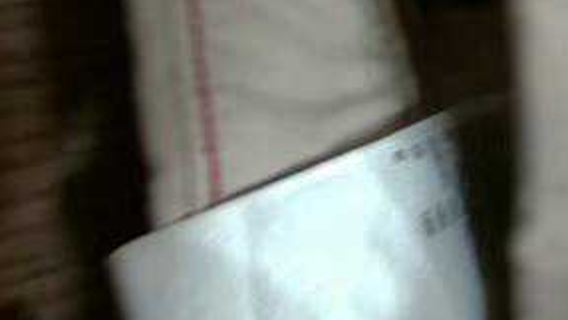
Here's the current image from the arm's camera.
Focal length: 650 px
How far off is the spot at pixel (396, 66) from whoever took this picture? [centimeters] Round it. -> 12 centimeters
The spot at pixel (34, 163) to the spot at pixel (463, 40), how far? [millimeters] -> 78 millimeters
